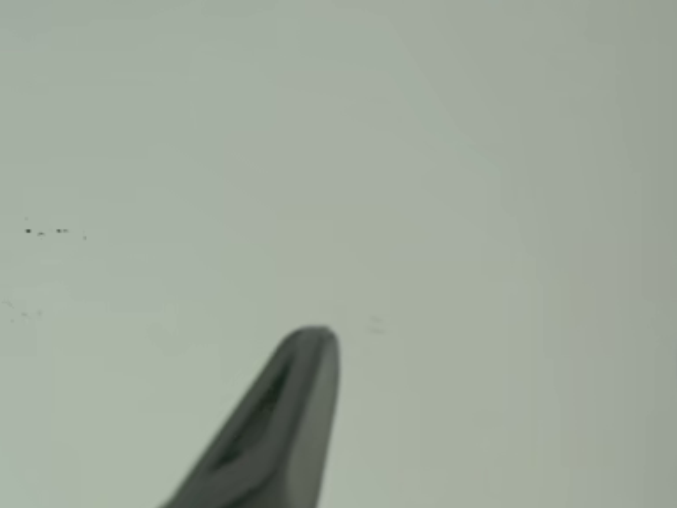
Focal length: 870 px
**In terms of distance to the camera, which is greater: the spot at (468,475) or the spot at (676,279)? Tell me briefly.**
It's the spot at (468,475).

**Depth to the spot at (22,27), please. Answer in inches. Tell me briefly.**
Maybe 25.5 inches.

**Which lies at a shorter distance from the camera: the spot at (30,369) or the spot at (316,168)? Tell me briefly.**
the spot at (316,168)

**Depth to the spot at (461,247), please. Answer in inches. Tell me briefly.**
I'd say 26.9 inches.

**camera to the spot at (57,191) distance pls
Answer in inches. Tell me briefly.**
The spot at (57,191) sits about 28.4 inches away.

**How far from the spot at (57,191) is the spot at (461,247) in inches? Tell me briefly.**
That's roughly 12.5 inches.

